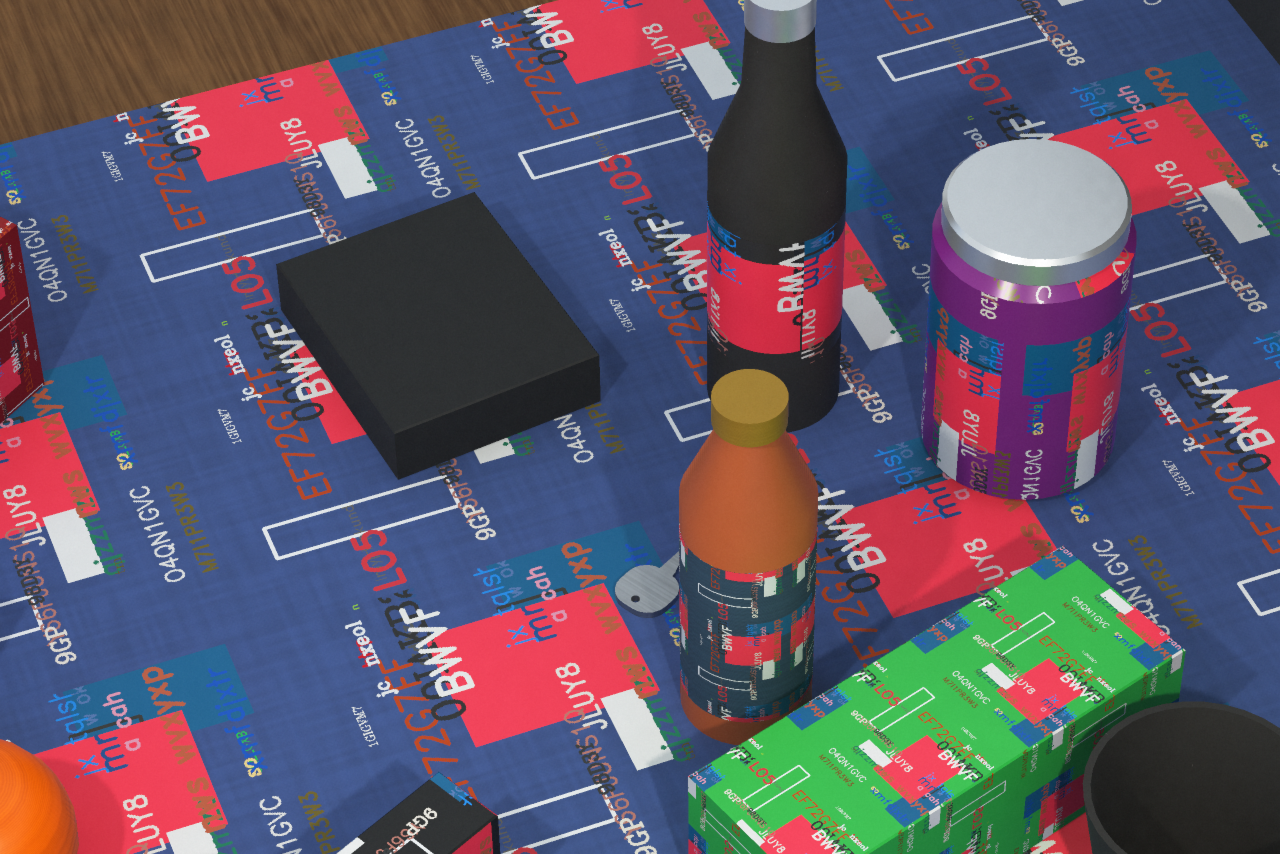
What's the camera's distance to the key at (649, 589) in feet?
5.4
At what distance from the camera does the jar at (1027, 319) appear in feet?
5.2
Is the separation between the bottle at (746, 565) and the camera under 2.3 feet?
Nope
